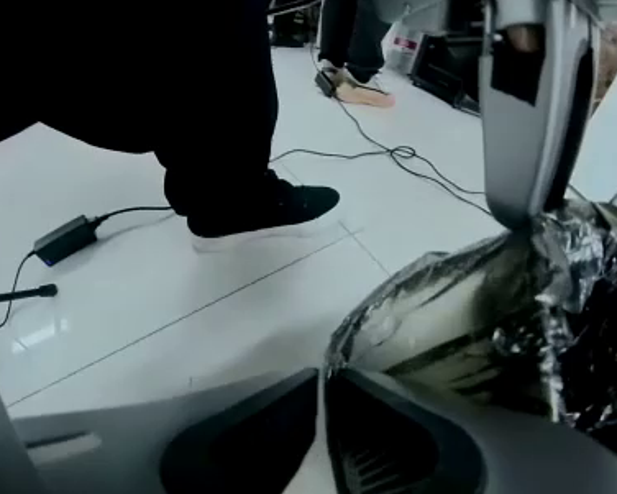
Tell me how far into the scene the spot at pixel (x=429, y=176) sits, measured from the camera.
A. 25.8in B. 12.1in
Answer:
A
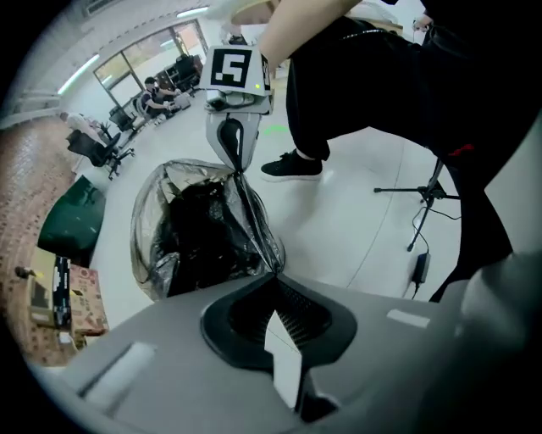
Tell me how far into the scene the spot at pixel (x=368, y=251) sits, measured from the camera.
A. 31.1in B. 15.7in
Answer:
B
